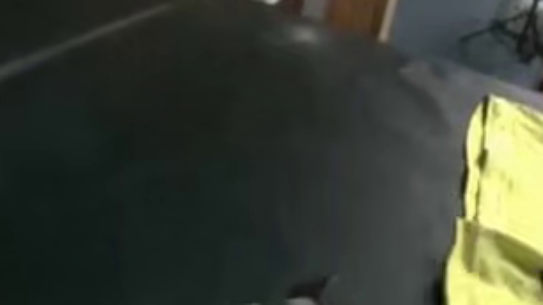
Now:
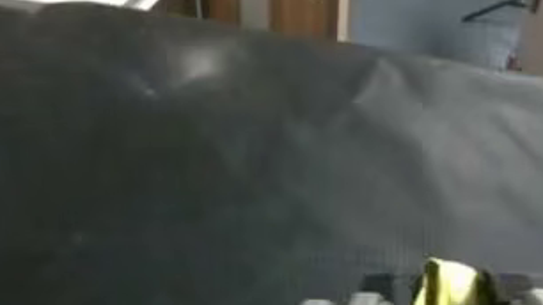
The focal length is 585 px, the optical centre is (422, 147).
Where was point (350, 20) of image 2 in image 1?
hidden
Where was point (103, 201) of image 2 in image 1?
[254, 79]
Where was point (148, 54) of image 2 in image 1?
[272, 24]
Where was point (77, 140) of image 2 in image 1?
[236, 53]
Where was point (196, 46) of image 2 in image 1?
[301, 26]
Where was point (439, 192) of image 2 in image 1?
[443, 119]
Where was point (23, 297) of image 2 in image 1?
[219, 104]
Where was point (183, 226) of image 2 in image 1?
[298, 98]
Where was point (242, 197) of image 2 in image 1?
[330, 95]
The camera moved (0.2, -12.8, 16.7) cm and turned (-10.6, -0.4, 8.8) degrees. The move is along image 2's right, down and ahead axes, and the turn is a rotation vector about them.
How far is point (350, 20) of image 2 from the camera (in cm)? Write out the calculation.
In image 1: hidden, so can't triangulate
Depth ≈ 212.0 cm
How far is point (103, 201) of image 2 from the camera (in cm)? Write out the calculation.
In image 1: (254, 79)
Lens distortion: small
Corrected for the turn = (254, 79) rotated by (10.6, 0.4, -8.8) degrees = (235, -6)
Parallax in y = -6 - 201 = -207 px
Pixels from centre = -6 - 147 = -153 px
Depth = (focal length * move down - pixels from centre * move ahead) / parallax = (585 * (-12.8) - (-153) * 16.7) / (-207) = (-7488 - (-2555.1)) / (-207) = -4932.9 / (-207) = 23.8 cm
